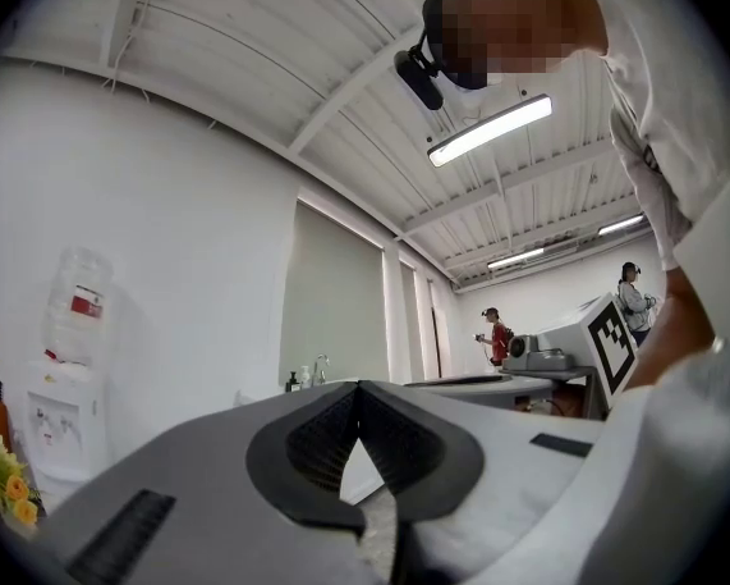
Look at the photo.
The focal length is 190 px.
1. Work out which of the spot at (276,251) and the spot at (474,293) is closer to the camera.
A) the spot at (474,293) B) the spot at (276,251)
B
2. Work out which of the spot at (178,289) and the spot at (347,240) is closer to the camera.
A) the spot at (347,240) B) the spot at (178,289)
B
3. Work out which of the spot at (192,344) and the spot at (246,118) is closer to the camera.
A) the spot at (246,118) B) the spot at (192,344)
B
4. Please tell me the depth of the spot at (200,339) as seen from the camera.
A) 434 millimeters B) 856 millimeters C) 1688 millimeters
B
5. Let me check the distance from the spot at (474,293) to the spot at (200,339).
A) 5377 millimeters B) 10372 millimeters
A
